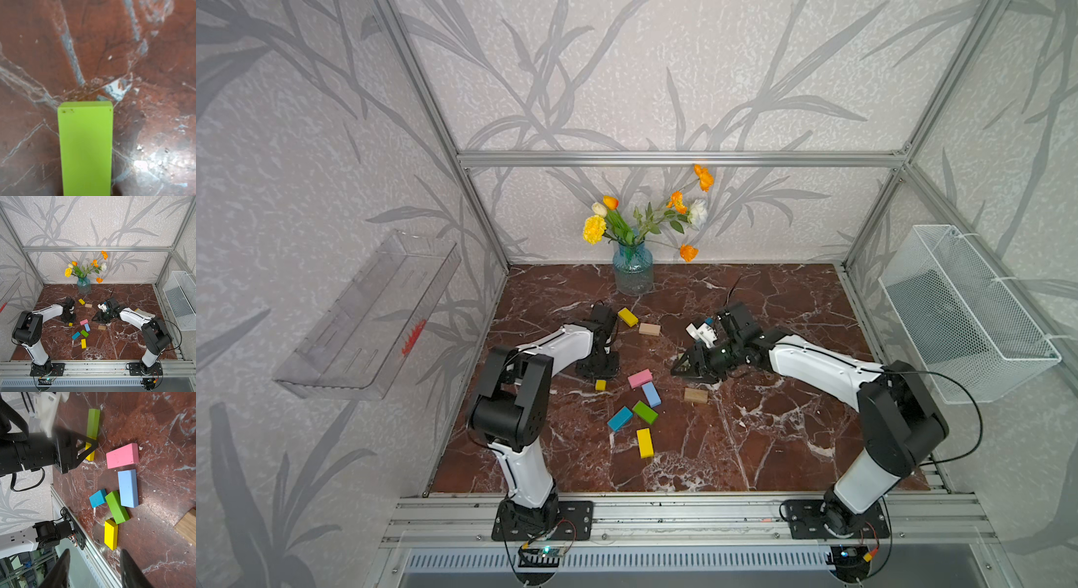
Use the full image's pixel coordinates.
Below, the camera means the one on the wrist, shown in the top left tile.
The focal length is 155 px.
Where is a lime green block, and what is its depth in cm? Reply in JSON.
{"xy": [85, 152], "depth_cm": 7.2}
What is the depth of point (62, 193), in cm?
9.4
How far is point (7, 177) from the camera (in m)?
0.091
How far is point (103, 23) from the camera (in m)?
0.069
